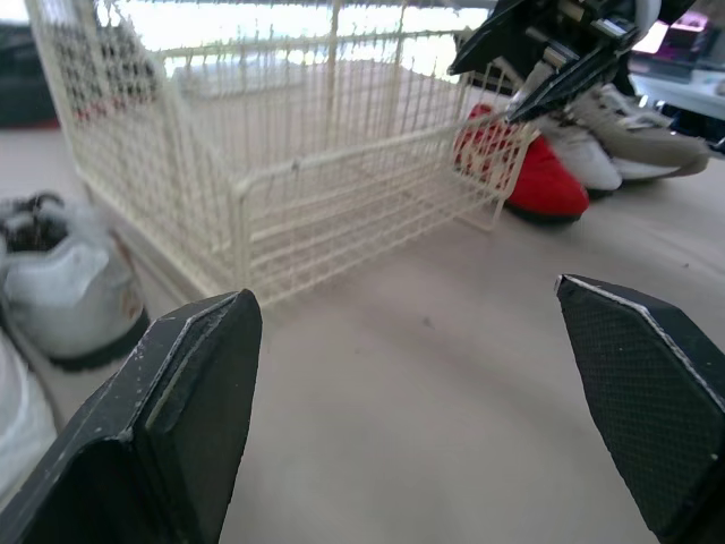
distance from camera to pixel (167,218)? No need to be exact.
26 cm
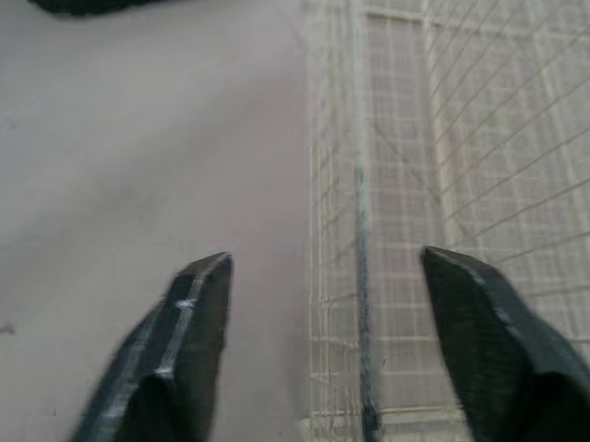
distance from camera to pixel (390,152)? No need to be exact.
19 cm
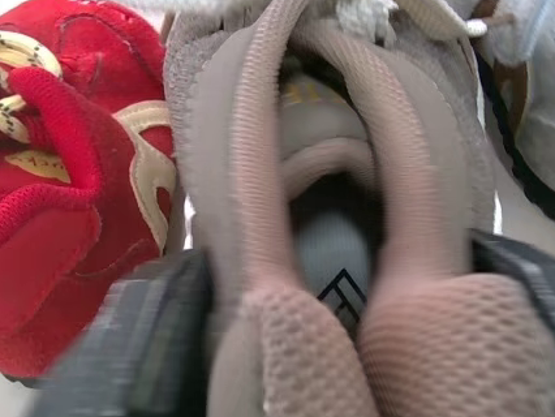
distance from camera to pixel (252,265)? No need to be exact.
7 cm
